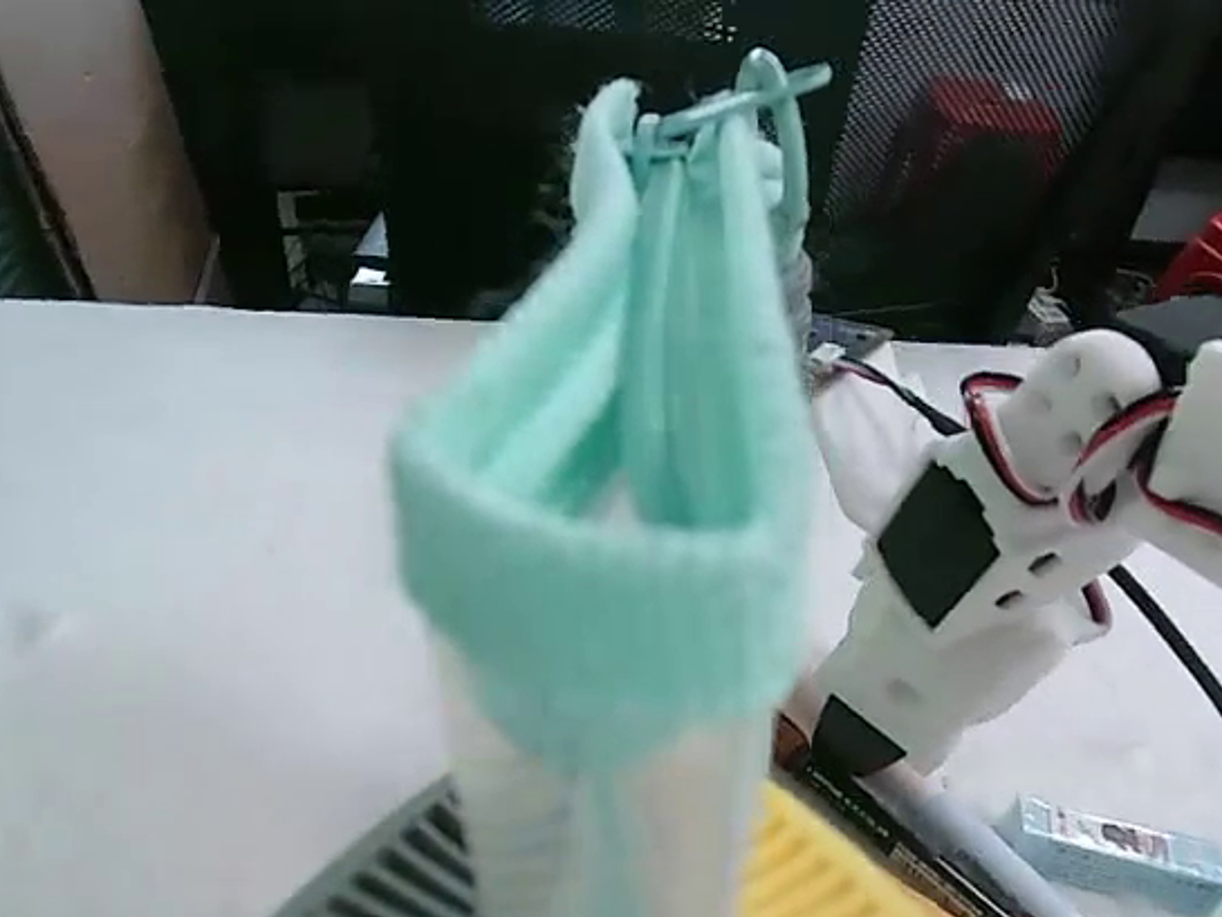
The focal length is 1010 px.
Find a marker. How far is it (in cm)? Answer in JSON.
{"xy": [951, 823], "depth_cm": 29.2}
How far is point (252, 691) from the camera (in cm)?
30.4
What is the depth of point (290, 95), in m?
1.322
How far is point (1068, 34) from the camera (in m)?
0.532
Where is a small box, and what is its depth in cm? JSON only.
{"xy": [1081, 850], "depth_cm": 28.4}
